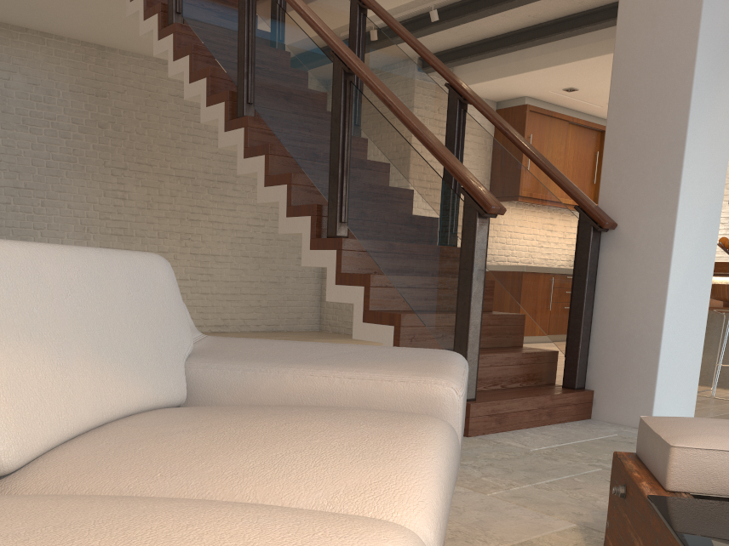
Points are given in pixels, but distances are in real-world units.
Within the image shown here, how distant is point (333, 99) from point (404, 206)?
81 centimetres

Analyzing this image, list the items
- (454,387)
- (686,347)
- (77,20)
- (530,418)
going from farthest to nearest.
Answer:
1. (77,20)
2. (686,347)
3. (530,418)
4. (454,387)

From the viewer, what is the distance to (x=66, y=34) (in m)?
7.56

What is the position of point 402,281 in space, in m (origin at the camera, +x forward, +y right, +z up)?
(3.85, 0.19, -0.05)

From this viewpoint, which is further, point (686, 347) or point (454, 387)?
point (686, 347)

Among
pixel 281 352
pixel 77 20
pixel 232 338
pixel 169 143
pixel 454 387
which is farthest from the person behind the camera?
pixel 169 143

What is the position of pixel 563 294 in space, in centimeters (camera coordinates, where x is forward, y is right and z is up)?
(417, 109, -12)

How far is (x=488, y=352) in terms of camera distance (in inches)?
155

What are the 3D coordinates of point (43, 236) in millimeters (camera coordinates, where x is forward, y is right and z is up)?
(7461, -3177, 351)

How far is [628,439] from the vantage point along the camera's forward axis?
3.52m

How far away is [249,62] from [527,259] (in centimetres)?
215

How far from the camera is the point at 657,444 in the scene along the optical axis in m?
1.62

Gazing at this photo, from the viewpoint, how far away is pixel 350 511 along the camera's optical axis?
3.29 ft

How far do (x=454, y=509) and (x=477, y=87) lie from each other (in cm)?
710

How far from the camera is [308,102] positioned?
178 inches

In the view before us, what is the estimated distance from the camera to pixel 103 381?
1.45 metres

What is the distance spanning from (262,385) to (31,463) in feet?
2.30

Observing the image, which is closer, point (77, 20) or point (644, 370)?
point (644, 370)

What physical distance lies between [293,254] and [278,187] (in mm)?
4781

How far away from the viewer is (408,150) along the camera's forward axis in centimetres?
386

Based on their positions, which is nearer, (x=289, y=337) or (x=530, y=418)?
(x=530, y=418)

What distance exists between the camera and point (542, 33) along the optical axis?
24.2 feet

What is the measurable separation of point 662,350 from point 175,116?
20.2 ft
